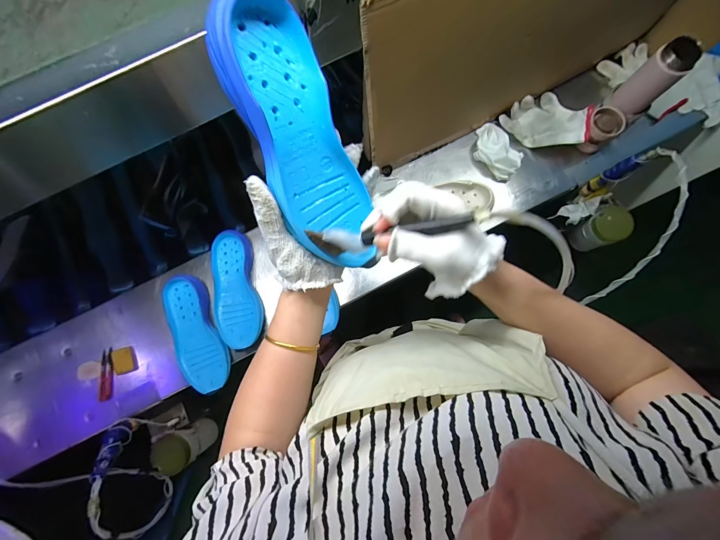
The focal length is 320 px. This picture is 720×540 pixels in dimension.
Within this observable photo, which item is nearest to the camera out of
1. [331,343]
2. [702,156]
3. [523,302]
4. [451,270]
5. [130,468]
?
[451,270]

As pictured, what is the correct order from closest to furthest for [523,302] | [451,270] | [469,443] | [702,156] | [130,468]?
[469,443], [451,270], [523,302], [130,468], [702,156]

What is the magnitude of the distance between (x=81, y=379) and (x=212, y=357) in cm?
27.8

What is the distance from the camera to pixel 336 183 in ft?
1.104

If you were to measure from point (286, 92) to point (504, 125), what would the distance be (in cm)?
58.8

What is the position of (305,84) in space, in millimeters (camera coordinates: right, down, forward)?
(-49, -167, 293)

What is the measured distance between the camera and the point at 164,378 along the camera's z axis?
26.30 inches

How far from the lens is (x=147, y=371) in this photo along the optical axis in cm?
66.4

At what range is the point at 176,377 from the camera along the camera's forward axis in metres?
0.675

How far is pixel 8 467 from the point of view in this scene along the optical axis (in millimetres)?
662

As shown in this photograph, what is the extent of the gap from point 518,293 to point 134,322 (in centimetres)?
74.2

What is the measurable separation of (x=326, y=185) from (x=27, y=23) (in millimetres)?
326

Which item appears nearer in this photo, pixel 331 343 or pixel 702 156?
pixel 702 156

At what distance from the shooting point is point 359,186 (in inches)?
13.63

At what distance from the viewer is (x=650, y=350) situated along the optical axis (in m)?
0.305

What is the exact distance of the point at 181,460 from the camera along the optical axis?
2.265ft

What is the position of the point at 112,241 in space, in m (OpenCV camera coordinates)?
(-0.585, -0.067, 0.766)

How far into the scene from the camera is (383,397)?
252mm

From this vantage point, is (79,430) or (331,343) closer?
(79,430)

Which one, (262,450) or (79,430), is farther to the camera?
(79,430)

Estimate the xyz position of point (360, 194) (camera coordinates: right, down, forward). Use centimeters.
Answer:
(0.0, -8.2, 35.0)

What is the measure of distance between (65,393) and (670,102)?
1.469 meters

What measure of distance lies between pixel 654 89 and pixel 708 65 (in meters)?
0.277
